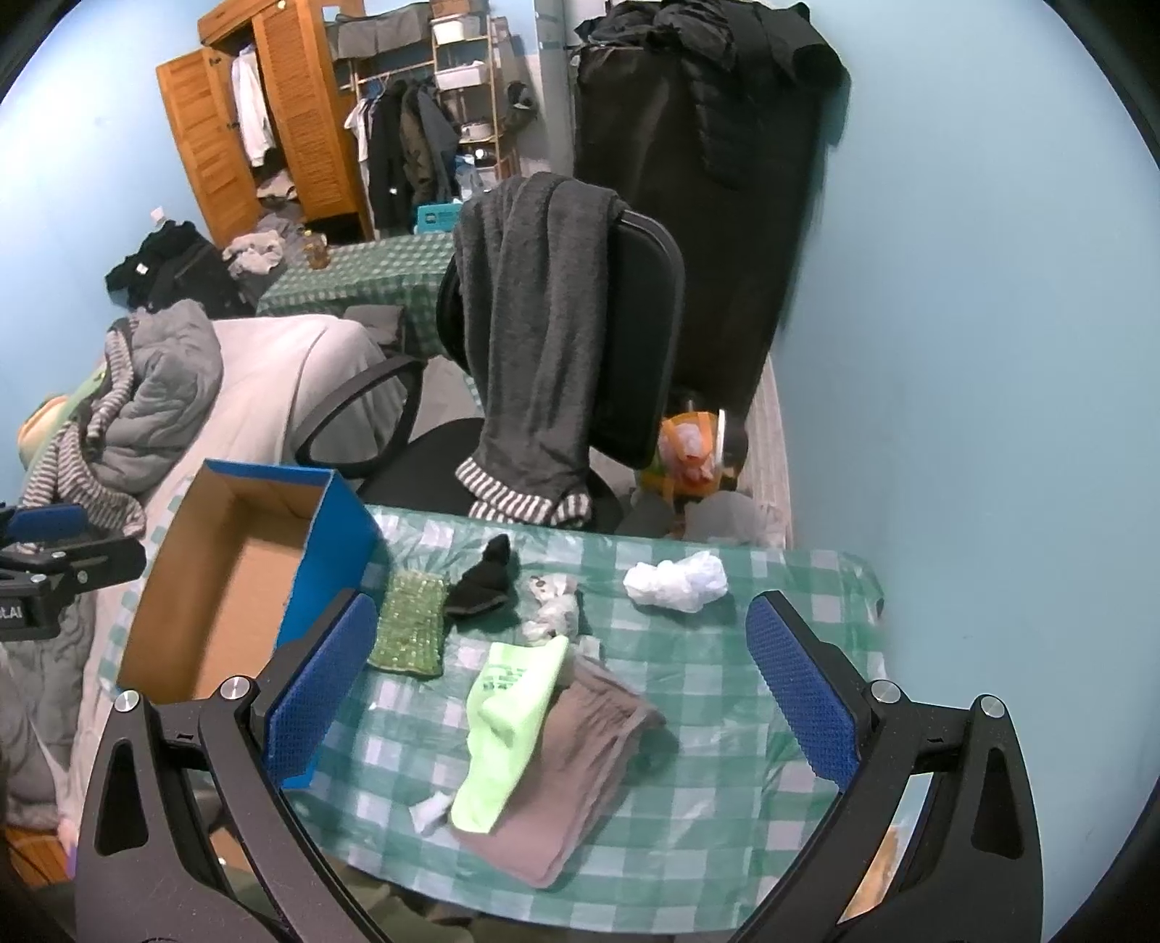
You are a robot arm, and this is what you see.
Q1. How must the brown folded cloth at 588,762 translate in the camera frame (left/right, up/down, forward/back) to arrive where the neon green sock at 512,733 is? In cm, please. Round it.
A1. Left by 6 cm, up by 3 cm and back by 0 cm.

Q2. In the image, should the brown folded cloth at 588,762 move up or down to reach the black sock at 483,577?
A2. Up.

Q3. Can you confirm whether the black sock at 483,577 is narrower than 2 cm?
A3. No.

